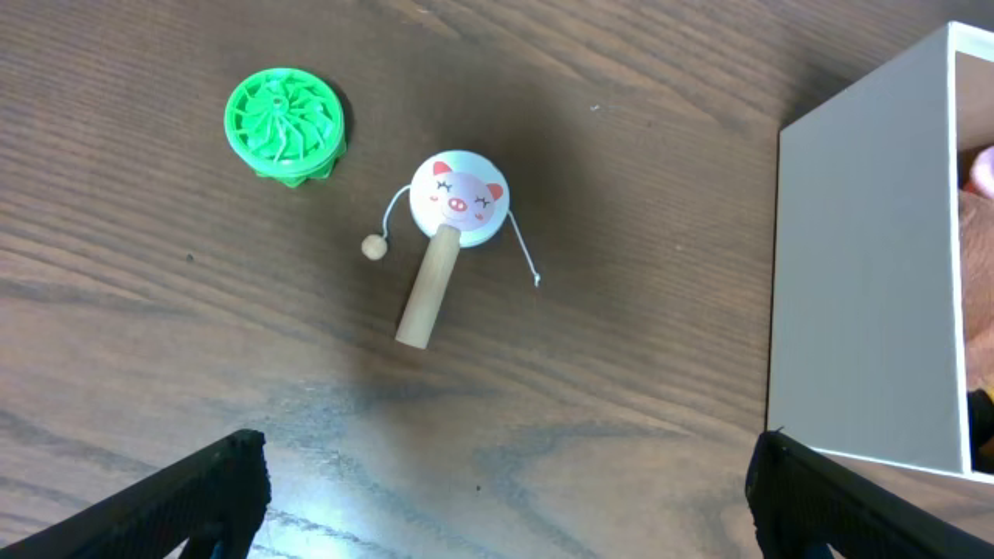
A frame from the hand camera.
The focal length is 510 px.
What horizontal direction in the frame should the green round toy be shifted so that it lines up with the gripper?
A: left B: right
Answer: B
In the wrist camera image, does the pig-faced rattle drum need to be moved right or left to be at the green round toy?
A: left B: right
Answer: A
Which vertical direction in the image takes the gripper away from the green round toy, down or up?
A: up B: down
Answer: B
